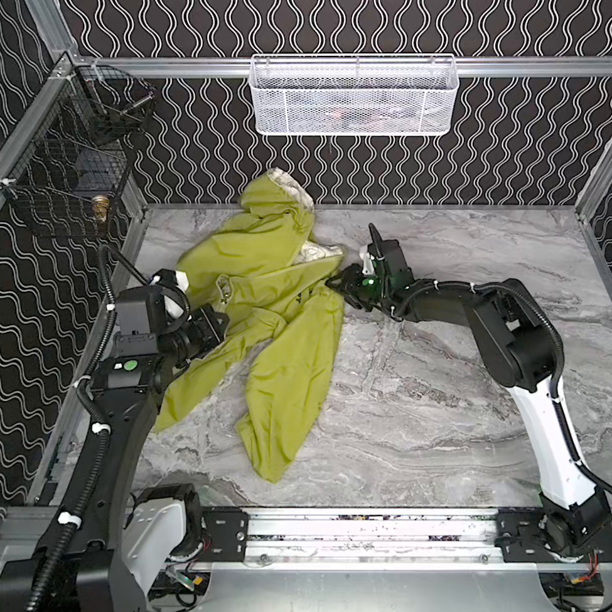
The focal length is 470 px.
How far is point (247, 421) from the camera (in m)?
0.827
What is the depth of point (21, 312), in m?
0.808
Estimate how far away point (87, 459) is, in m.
0.471
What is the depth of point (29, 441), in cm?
83.3
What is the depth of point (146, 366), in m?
0.571
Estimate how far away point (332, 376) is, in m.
0.928
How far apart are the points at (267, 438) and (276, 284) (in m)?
0.338
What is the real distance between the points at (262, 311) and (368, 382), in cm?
26.3
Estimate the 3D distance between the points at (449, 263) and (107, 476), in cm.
81.4
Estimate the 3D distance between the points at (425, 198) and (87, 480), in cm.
100.0
